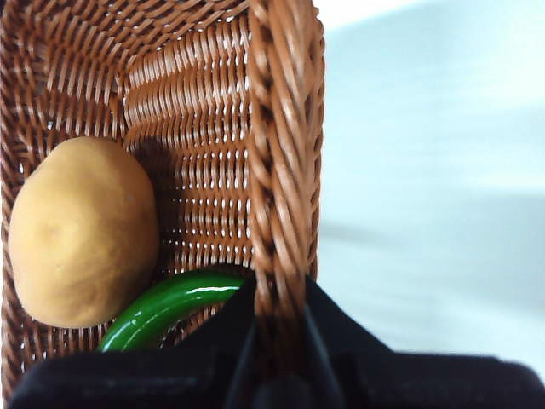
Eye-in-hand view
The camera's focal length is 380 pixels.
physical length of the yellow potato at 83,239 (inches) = 4
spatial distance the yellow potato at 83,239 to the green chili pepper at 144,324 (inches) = 2
